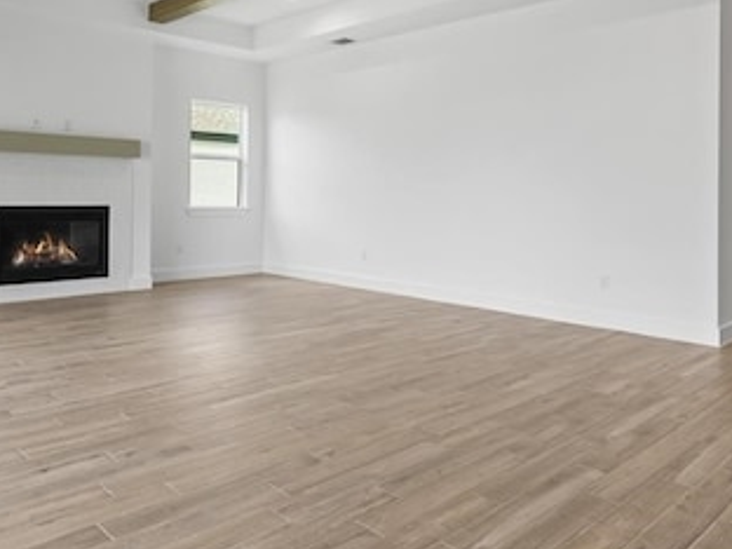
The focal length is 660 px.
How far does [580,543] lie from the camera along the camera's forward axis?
2.20 meters

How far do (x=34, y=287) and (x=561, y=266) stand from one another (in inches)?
208

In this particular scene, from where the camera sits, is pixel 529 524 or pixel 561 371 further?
pixel 561 371

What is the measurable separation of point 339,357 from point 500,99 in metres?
3.12

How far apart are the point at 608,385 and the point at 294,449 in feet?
6.36

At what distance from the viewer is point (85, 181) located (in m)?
7.30

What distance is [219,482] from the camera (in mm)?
2690

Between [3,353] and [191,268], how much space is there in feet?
12.8

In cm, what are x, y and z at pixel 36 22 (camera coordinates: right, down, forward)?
(-337, -261, 674)

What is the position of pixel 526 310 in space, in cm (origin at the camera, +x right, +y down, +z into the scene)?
(150, 31, 611)

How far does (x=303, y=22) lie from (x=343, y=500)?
618 cm

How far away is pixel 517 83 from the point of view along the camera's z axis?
6.00 m

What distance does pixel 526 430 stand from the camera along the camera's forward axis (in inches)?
125

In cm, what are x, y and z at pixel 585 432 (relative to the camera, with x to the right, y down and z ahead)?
(104, 73, 314)

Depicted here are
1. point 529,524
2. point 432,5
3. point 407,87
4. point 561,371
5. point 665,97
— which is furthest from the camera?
point 407,87

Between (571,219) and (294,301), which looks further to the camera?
(294,301)

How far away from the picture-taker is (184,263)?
8.56 metres

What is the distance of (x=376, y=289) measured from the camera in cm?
766

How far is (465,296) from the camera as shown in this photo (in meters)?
6.68

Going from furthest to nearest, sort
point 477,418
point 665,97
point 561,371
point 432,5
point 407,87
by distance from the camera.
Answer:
point 407,87, point 432,5, point 665,97, point 561,371, point 477,418

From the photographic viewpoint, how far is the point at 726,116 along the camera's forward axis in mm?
4801

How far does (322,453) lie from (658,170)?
3.65 metres

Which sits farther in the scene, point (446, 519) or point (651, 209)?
point (651, 209)
